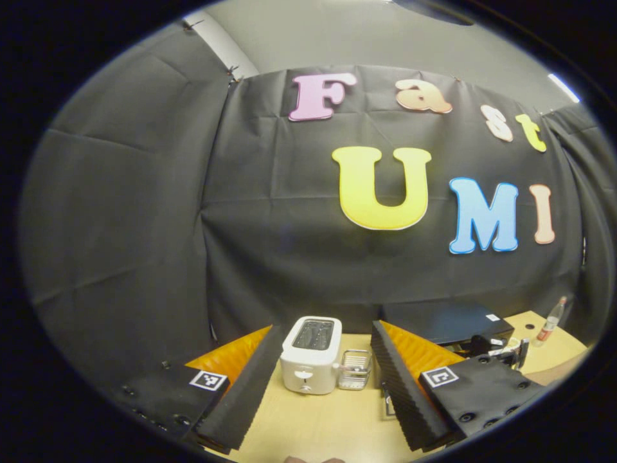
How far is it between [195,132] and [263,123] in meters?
0.285

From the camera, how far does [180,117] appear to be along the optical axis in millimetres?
534

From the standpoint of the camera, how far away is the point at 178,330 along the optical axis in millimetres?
530

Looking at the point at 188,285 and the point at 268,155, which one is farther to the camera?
the point at 268,155

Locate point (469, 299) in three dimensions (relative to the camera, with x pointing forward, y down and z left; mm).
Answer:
(586, 305, -634)

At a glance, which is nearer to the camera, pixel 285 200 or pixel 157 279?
pixel 157 279

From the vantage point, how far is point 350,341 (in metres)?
0.665

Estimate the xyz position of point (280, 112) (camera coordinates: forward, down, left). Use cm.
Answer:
(73.3, -57.1, 12.7)

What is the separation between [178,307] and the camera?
55.4cm

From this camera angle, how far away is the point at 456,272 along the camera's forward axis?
0.601m

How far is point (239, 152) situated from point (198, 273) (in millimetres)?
553

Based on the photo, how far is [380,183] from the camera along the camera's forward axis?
671mm

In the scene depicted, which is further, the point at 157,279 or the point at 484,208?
the point at 484,208

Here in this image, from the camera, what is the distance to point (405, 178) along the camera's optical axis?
0.641m

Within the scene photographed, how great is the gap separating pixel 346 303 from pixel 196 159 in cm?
83.4

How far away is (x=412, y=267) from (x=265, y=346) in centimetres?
66.3

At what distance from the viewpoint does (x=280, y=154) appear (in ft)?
2.402

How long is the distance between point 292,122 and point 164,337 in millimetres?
1011

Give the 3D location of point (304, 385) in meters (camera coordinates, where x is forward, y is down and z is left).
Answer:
(0.365, 0.423, 0.019)

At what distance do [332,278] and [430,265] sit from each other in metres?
0.360

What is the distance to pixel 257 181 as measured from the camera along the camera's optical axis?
0.735 metres
